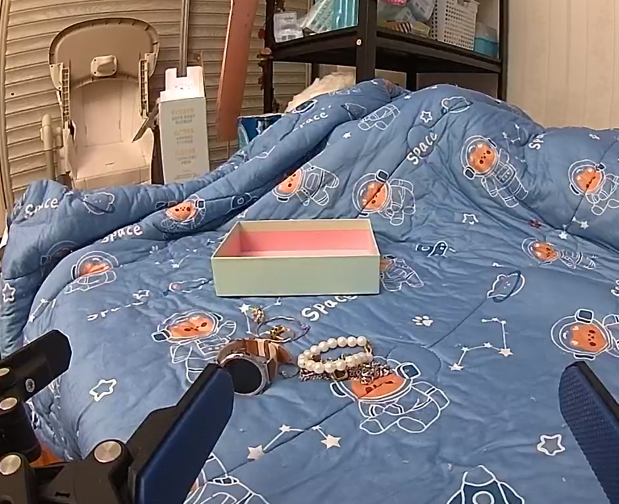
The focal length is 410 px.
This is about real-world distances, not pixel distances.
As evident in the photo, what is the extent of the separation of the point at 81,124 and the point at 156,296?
51.20 inches

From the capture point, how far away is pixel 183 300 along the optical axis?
473mm

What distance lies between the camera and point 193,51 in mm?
1683

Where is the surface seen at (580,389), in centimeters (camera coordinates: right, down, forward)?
(6.8, 3.7, 8.3)

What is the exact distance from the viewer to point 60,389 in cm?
34.0

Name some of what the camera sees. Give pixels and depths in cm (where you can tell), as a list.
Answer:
- pearl bracelet (336, 354)
- thin gold bangle (283, 329)
- brown strap (250, 367): 31.8 cm
- quilt (527, 284): 42.9 cm

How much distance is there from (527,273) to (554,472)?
29.5 cm

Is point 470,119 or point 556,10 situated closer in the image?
point 470,119

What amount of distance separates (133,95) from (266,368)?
156.5 cm

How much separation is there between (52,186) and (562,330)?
2.481ft

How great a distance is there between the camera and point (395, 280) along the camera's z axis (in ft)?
1.645

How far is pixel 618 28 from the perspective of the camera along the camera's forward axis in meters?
0.934

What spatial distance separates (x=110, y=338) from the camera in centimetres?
38.1

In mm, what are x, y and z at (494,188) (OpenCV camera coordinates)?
(301, -106, 611)

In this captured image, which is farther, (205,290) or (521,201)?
(521,201)

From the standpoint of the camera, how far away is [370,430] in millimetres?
270

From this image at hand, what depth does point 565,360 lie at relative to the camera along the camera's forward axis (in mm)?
310
